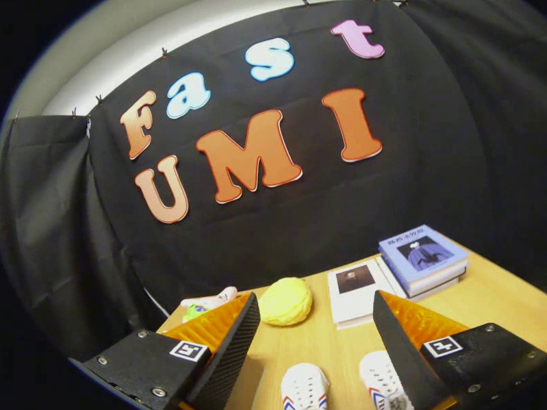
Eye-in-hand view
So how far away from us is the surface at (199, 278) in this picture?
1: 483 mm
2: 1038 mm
2
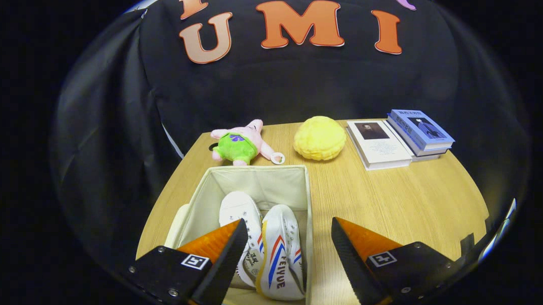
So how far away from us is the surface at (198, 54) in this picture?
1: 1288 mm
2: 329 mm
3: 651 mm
3
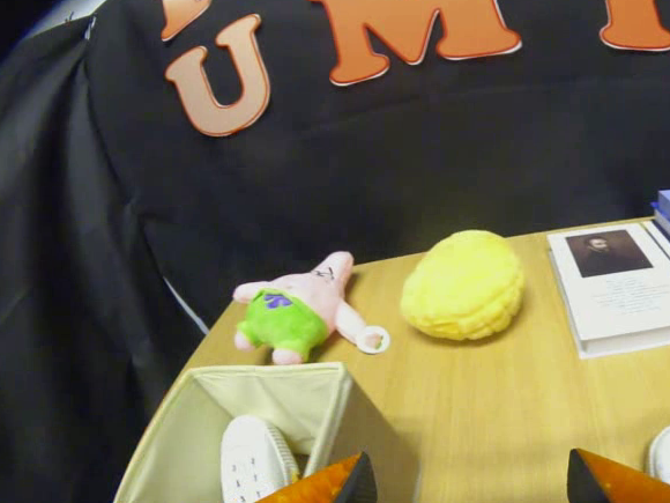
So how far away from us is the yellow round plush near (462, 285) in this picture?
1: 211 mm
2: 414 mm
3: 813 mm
2
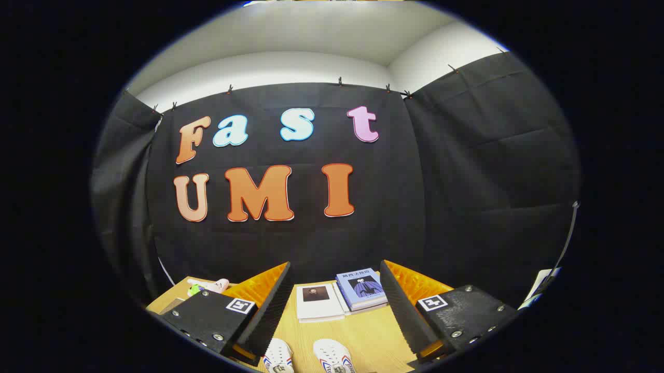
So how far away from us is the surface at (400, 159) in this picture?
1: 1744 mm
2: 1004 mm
2
